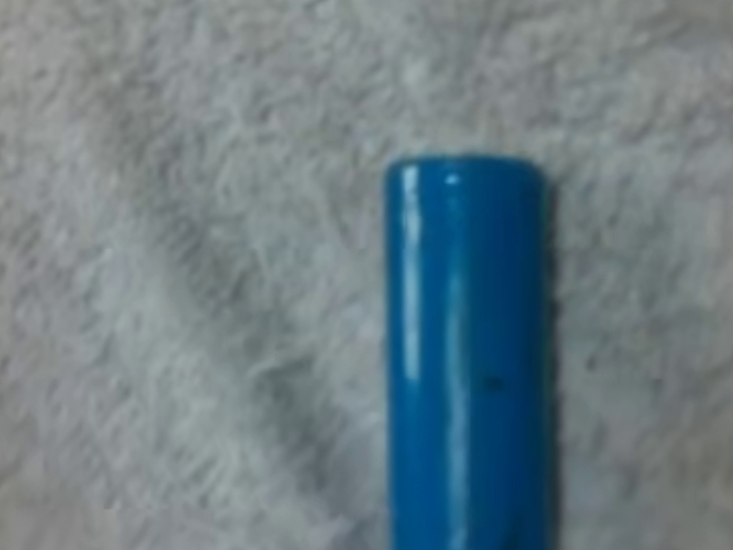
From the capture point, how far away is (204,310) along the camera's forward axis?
0.166m

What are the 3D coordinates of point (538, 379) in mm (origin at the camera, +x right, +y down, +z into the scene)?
(18, 11, 132)

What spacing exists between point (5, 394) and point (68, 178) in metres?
0.033

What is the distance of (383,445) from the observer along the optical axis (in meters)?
0.149

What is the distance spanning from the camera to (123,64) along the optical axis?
0.177 meters

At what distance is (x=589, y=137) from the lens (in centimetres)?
13.8

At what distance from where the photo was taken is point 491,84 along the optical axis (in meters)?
0.145

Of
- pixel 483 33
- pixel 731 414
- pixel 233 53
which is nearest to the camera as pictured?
pixel 731 414

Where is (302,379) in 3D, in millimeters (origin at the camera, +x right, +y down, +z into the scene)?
(-8, 13, 157)

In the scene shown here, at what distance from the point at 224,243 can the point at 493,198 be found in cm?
4.6

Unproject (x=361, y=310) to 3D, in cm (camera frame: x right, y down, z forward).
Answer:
(-0.1, 0.4, 15.3)

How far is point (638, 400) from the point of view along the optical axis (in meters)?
0.132

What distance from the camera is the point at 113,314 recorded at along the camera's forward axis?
0.575 feet

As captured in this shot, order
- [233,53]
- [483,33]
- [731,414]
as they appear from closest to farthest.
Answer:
[731,414]
[483,33]
[233,53]

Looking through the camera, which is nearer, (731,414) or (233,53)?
(731,414)

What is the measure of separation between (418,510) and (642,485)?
2.4 centimetres

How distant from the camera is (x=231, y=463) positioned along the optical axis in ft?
0.531

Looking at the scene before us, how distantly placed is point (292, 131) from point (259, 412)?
3.6cm

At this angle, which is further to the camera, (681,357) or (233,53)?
(233,53)

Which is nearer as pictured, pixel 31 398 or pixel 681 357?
pixel 681 357

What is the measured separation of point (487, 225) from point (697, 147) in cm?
2.4

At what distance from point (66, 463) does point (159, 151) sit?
0.149 ft

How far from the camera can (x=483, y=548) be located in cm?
12.8
